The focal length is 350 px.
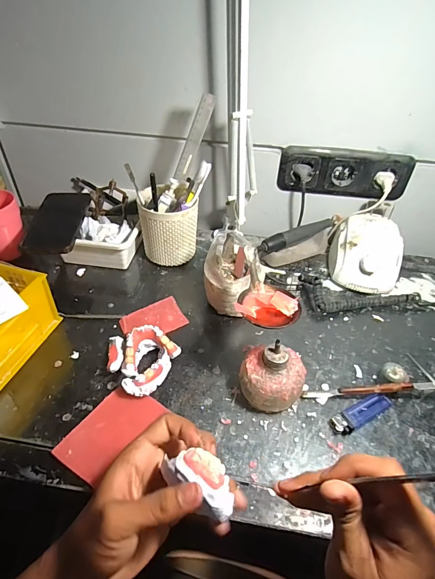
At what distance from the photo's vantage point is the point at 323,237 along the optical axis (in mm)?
657

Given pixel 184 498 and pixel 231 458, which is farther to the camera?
pixel 231 458

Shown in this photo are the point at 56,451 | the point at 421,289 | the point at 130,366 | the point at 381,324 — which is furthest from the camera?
the point at 421,289

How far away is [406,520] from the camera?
0.224 metres

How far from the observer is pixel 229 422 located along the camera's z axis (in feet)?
1.323

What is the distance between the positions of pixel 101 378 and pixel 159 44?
0.487m

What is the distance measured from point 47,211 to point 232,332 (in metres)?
0.372

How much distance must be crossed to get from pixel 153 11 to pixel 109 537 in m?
0.619

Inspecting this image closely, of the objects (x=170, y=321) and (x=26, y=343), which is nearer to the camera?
(x=26, y=343)

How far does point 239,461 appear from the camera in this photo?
14.67 inches

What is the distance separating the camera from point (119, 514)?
9.96 inches

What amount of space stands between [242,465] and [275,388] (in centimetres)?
8.7

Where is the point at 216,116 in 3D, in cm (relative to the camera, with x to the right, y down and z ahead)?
(-0.1, -28.2, 57.1)

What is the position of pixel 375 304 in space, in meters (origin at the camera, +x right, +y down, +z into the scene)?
(0.245, 0.024, 0.544)

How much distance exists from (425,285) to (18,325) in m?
0.622

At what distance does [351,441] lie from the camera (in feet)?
1.295

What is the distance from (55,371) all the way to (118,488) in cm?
21.9

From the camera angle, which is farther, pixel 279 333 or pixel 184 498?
pixel 279 333

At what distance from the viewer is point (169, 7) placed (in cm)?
48.9

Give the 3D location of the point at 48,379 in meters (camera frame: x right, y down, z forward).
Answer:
(-0.211, 0.113, 0.438)

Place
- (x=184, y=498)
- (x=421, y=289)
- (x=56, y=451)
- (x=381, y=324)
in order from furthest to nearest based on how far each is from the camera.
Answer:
(x=421, y=289)
(x=381, y=324)
(x=56, y=451)
(x=184, y=498)

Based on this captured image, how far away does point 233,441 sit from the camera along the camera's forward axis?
38.8cm

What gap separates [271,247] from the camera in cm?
60.3
